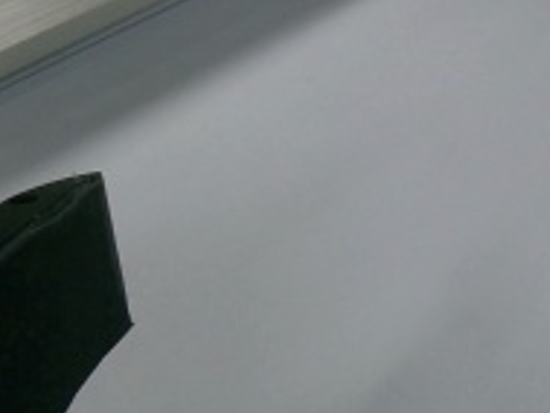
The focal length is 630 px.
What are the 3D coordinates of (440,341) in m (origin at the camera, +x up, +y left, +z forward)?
(-0.037, -0.046, 0.169)

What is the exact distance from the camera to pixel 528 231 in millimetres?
189

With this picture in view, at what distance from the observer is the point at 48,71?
25.2 cm

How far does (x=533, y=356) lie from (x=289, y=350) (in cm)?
6.7

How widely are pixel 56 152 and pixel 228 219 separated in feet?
0.215

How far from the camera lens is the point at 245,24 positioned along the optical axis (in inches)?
10.36

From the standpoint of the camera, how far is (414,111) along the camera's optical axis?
0.225m

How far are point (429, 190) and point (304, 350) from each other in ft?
0.225

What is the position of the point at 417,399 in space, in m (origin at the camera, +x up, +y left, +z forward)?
(-0.050, -0.037, 0.159)

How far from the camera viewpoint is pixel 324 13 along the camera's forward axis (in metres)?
0.265

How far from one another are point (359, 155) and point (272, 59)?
6.0 cm

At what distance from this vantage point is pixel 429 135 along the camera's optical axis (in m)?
0.218

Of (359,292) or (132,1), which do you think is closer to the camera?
(359,292)

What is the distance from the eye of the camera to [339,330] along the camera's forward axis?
0.174 meters

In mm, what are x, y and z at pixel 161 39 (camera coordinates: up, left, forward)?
(65, 43, 260)

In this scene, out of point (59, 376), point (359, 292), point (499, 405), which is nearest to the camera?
point (59, 376)

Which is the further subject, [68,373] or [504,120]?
[504,120]

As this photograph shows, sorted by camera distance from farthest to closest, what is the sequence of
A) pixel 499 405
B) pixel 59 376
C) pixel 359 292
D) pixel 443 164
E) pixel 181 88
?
pixel 181 88 > pixel 443 164 > pixel 359 292 > pixel 499 405 > pixel 59 376

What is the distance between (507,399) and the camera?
0.156 meters

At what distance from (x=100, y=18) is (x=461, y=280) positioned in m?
0.167

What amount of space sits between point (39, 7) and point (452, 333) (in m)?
0.192

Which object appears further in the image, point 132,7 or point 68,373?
point 132,7

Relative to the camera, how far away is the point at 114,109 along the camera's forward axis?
0.777ft
